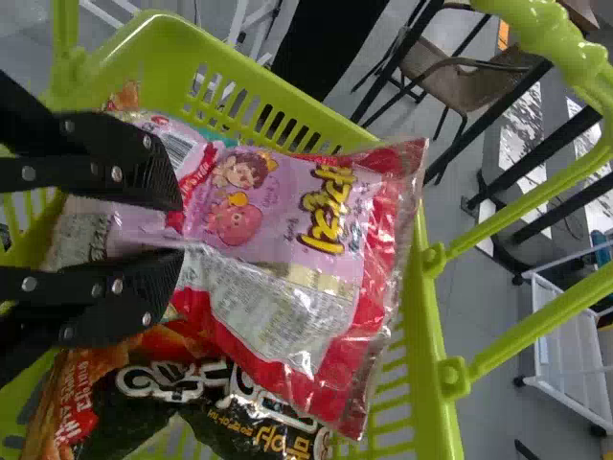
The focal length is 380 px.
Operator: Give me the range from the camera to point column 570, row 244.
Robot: 2.15 m.
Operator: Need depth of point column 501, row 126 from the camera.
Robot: 2.58 m.
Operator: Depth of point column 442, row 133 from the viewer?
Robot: 2.19 m.
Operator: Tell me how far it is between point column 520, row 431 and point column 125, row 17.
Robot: 2.26 m.
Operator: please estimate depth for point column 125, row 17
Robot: 1.57 m.
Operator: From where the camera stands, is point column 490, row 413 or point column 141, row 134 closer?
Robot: Point column 141, row 134.
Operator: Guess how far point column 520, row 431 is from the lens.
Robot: 1.37 m.
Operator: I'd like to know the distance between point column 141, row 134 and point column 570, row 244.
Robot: 2.54 m.
